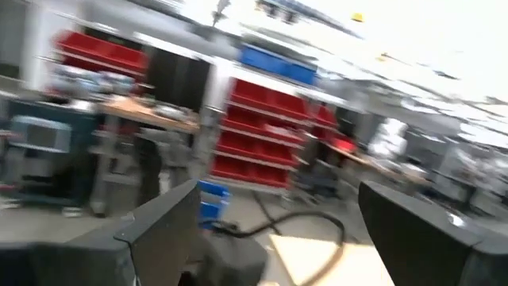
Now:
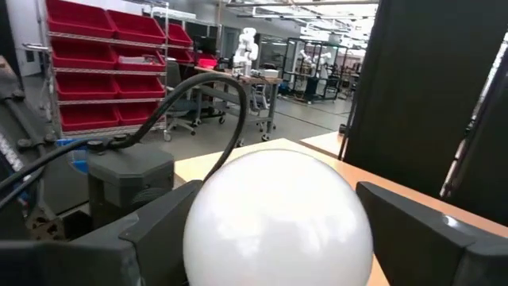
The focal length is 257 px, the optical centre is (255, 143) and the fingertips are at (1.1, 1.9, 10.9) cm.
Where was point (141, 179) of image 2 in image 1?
[238, 272]
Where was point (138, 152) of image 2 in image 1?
[244, 247]
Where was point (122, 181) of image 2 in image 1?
[225, 269]
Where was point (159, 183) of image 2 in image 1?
[249, 279]
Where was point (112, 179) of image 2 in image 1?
[219, 265]
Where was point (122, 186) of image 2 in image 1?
[224, 273]
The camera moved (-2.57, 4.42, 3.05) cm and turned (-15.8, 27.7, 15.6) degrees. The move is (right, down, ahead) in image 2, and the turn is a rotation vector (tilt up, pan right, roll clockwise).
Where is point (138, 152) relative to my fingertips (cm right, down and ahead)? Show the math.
Match in image 1: (244, 247)
Lens distortion: small
Without the rotation = (244, 247) rotated by (15.8, -27.7, -15.6) degrees = (135, 195)
Disparity in y = 195 − 152 = 43 px
Pixels from centre = 195 − 143 = 52 px
Depth = (focal length × move down − pixels from centre × move ahead) ÷ disparity = (257 × 4.42 − 52 × 3.05) ÷ 43 = (1135.94 − 158.6) ÷ 43 = 977.34 ÷ 43 = 22.7 cm
Right of the camera = (x − centre x) × depth ÷ focal length = (138 − 255) × 22.7 ÷ 257 = -10.3 cm
Down from the camera = (y − centre y) × depth ÷ focal length = (152 − 143) × 22.7 ÷ 257 = 0.8 cm
From the fingertips = (right, down, depth) − fingertips = (-10.3, 0.8, 22.7) − (1.1, 1.9, 10.9) = (-11.4, -1.1, 11.8) cm
Would the fingertips close on that exact spot? no
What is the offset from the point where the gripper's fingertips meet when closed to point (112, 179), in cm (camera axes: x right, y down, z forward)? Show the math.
Match in image 1: (219, 265)
Lens distortion: small
Without the rotation = (219, 265) rotated by (15.8, -27.7, -15.6) degrees = (114, 222)
Disparity in y = 222 − 179 = 43 px
Pixels from centre = 222 − 143 = 79 px
Depth = (focal length × move down − pixels from centre × move ahead) ÷ disparity = (257 × 4.42 − 79 × 3.05) ÷ 43 = (1135.94 − 240.95) ÷ 43 = 894.99 ÷ 43 = 20.8 cm
Right of the camera ≈ -11.7 cm
Down from the camera ≈ 3.0 cm
From the fingertips = (right, down, depth) − fingertips = (-11.7, 3.0, 20.8) − (1.1, 1.9, 10.9) = (-12.8, 1.1, 9.9) cm
Would the fingertips close on that exact spot? no
